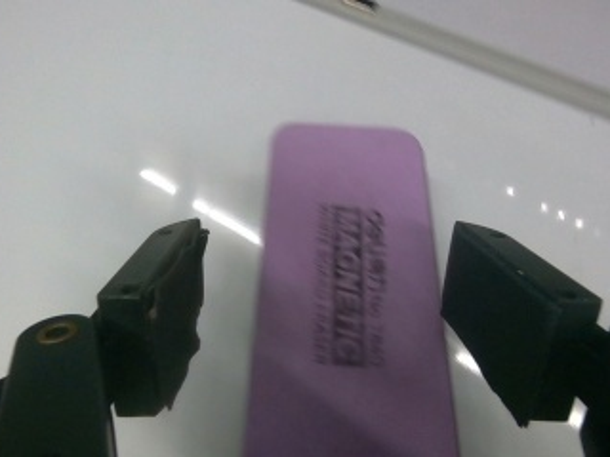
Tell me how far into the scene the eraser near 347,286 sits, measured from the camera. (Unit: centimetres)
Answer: About 11.7 centimetres from the camera.
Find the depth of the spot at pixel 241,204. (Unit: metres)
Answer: Somewhere near 0.156 metres.
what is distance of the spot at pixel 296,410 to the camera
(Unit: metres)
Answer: It's 0.102 metres away.
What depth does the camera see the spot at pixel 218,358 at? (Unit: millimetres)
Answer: Roughly 130 millimetres from the viewpoint.
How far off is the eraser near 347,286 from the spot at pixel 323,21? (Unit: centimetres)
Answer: About 15.1 centimetres, straight-line.
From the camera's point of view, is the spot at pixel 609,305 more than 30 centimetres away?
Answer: No.
